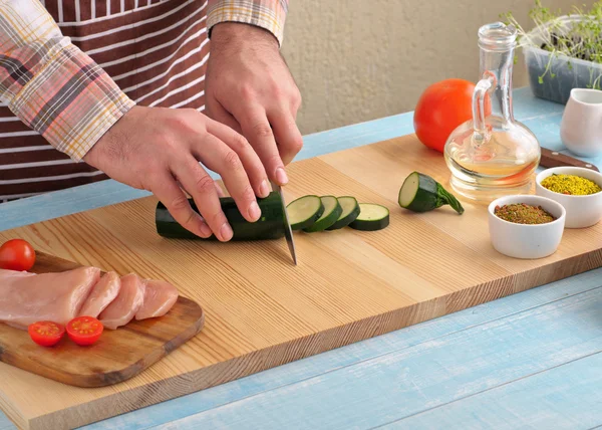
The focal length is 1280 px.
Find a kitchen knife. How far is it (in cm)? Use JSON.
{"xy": [286, 223], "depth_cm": 128.7}
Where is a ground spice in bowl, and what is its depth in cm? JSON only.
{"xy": [523, 214], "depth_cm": 126.1}
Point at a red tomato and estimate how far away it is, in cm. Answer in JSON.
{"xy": [443, 111], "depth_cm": 147.0}
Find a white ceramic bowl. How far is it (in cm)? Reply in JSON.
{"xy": [527, 232], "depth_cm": 124.0}
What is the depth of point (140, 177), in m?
1.26
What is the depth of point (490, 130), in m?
1.38
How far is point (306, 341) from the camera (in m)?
1.14
